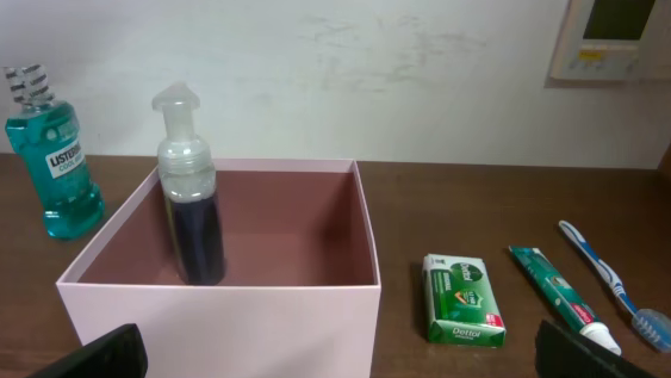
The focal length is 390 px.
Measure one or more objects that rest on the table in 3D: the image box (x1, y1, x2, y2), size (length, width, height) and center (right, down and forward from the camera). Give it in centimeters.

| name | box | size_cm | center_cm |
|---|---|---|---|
| green Dettol soap box | [422, 254, 505, 347] | [8.0, 5.6, 2.9] | [10.4, 9.7, 33.0] |

